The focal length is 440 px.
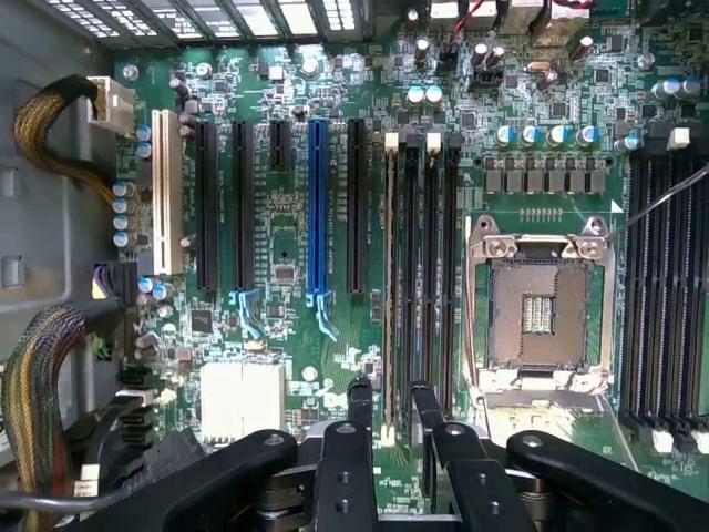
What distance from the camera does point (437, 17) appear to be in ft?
0.69

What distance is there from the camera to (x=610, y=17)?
0.712 ft

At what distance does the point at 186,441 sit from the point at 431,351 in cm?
12.8

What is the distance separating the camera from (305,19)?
0.21m

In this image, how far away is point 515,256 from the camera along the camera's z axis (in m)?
0.23

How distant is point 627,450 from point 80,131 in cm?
33.4

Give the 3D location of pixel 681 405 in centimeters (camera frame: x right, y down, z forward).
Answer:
(16.9, 6.9, 22.3)

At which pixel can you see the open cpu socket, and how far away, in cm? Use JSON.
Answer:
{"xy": [543, 316], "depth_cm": 22.8}

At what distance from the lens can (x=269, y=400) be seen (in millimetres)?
236

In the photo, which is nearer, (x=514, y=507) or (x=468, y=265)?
(x=514, y=507)

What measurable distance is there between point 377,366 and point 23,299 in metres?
0.17

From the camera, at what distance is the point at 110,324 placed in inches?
7.39

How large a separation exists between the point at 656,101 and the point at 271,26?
197 mm

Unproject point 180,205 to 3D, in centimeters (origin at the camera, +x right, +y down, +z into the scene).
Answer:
(-9.5, -3.6, 23.7)

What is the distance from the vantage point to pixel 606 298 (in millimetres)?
224

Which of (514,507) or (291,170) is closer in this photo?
(514,507)

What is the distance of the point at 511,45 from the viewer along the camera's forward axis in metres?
0.22

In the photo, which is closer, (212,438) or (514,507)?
(514,507)

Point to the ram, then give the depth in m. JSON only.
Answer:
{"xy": [388, 288], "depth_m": 0.232}
